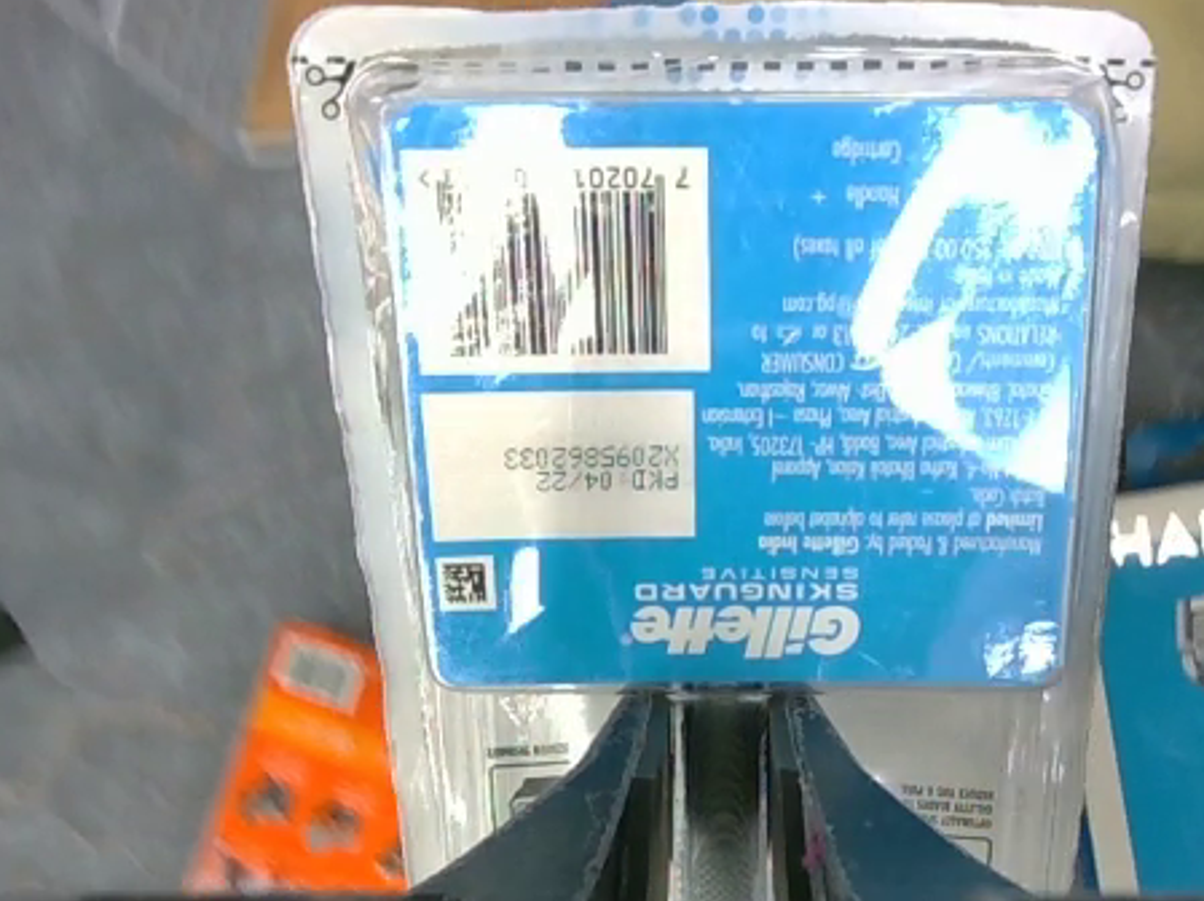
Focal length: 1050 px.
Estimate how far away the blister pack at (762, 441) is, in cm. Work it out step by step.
Real span ≈ 9.4 cm
Edge pixels: (345, 434), (1115, 448)
Span in pixels = √((1115 − 345)² + (448 − 434)²) = 770 px
Depth = focal length × real span ÷ span in pixels = 1050 × 9.4 ÷ 770 = 12.8 cm
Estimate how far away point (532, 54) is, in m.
0.121
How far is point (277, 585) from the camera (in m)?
0.426
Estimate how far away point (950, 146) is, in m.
0.116
